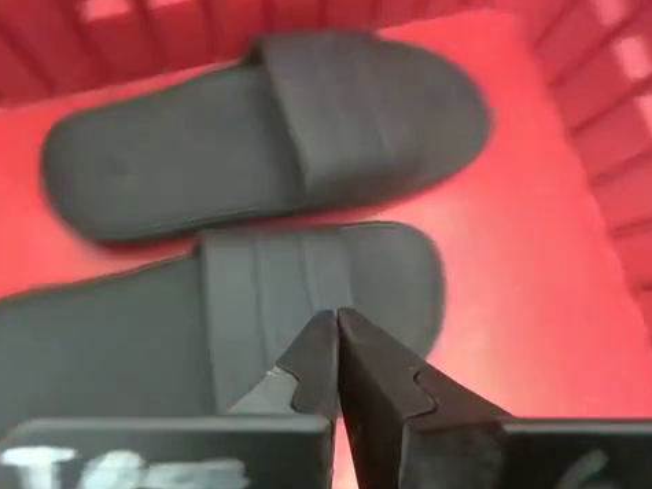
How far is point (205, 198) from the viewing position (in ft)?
0.722

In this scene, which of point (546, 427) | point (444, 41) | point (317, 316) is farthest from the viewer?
point (444, 41)

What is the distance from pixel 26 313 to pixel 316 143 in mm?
152

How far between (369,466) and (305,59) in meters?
0.179

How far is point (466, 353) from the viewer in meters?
0.245

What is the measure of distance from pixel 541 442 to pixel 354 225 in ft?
0.638

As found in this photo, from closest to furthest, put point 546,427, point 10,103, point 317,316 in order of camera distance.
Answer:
point 546,427, point 317,316, point 10,103

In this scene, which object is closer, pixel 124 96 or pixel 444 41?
pixel 124 96

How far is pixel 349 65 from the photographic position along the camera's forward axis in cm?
21.4

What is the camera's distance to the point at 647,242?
24.8cm

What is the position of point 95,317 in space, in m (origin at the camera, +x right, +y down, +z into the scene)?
(-0.106, 0.034, 0.198)

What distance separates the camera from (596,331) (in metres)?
0.254

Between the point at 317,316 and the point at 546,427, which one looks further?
the point at 317,316

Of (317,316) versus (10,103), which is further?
(10,103)

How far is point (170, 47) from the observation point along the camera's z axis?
9.29 inches

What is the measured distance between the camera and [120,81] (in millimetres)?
247

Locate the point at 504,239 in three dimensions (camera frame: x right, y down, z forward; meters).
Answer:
(0.101, -0.003, 0.261)

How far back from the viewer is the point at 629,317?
10.12 inches

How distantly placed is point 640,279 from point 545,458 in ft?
0.877

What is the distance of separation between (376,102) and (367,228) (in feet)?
0.202

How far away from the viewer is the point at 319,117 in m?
0.201

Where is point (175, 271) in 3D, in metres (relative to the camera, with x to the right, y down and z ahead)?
(-0.073, 0.013, 0.211)

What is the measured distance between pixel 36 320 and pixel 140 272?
0.164ft
